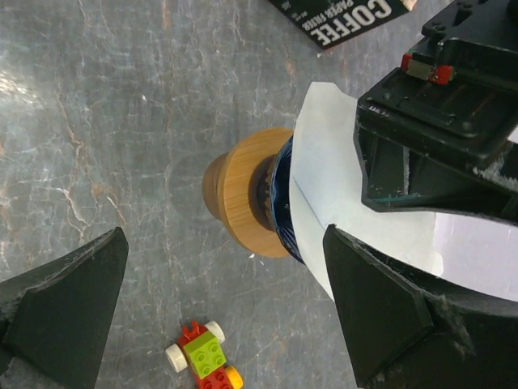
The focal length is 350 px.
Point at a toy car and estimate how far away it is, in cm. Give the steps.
Position in the image: (195, 352)
Opposite edges: (175, 371), (222, 352)
Span in the image = √((222 - 175)² + (371 - 352)²) = 51 px
True span ≈ 5.4 cm
Depth = focal length × true span / span in the image = 350 × 5.4 / 51 = 37.1 cm
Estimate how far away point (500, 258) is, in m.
0.55
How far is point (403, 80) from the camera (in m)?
0.14
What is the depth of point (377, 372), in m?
0.10
